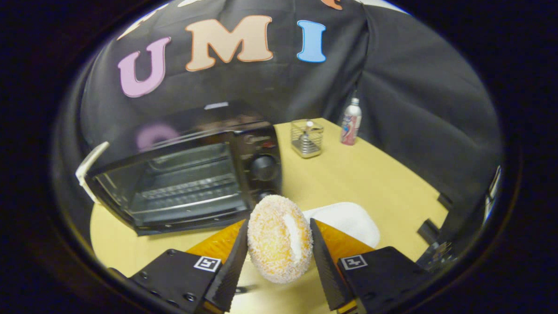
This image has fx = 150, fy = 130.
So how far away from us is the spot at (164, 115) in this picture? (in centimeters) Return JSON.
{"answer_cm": 48.3}
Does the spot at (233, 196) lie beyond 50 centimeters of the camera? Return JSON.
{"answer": false}
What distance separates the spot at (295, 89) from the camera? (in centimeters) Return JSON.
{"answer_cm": 64.0}
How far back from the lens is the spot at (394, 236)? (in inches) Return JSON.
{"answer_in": 8.0}
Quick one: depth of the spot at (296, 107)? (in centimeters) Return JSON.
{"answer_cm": 70.4}
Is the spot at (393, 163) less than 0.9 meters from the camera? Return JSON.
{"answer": true}
